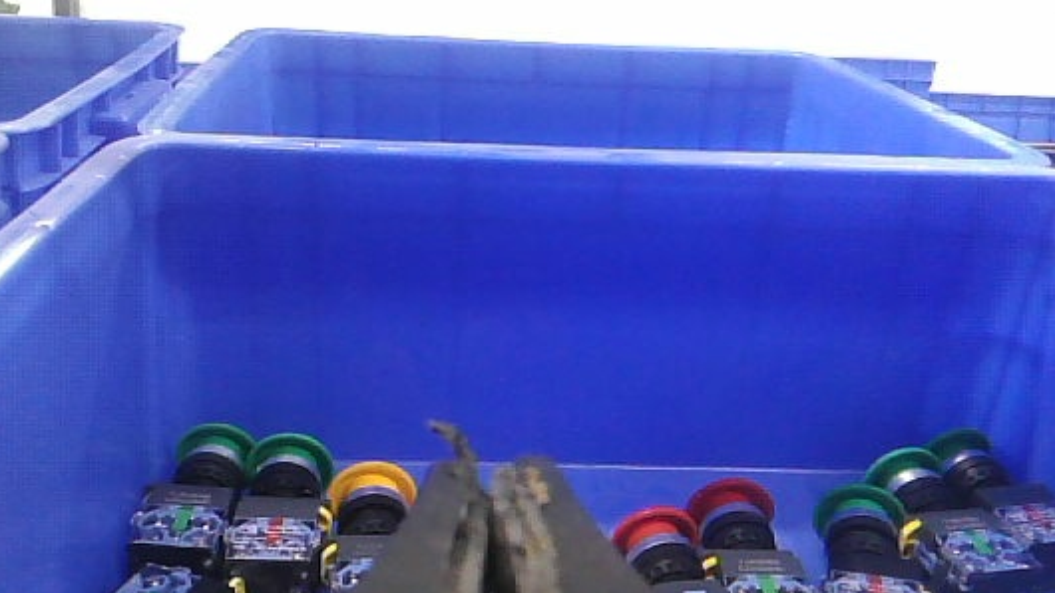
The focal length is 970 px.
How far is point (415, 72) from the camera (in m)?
0.732
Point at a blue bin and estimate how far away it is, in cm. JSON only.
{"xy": [277, 82], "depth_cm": 72.8}
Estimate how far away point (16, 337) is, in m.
0.284
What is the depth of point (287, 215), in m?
0.421
